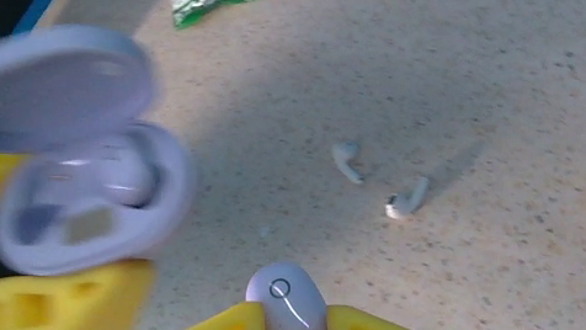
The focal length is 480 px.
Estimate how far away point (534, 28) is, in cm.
30.4
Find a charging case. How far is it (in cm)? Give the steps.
Location: (41, 92)
Opposite edges: (17, 36), (108, 261)
Apparent size = sqrt((108 - 17)**2 + (261 - 36)**2) = 243 px
Real size ~ 6.1 cm
Depth = focal length * real size / apparent size = 480 * 6.1 / 243 = 12.0 cm
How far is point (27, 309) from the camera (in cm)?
13.0
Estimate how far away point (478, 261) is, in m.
0.26
